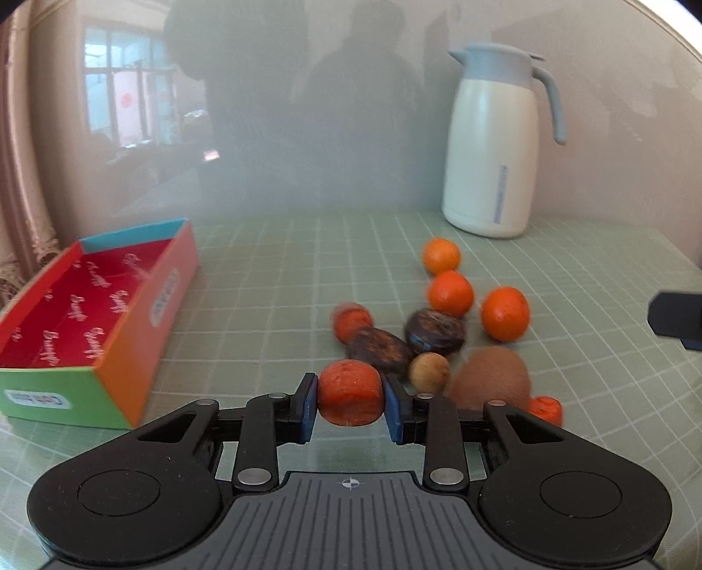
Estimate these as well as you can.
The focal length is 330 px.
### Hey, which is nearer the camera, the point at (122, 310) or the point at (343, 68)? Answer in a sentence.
The point at (122, 310) is closer.

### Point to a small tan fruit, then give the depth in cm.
(428, 373), 19.4 cm

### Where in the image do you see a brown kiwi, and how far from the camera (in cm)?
(489, 377), 16.3 cm

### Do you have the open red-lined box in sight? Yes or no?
yes

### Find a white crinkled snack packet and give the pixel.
I can't tell, because I don't see any white crinkled snack packet.

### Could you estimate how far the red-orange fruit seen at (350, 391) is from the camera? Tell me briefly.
12.1 cm.

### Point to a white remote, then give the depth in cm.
There isn't a white remote in this view.

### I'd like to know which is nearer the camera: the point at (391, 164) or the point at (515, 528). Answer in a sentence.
That's the point at (515, 528).

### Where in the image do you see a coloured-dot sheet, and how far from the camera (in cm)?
I'd need a view that shows the coloured-dot sheet, and this one doesn't.

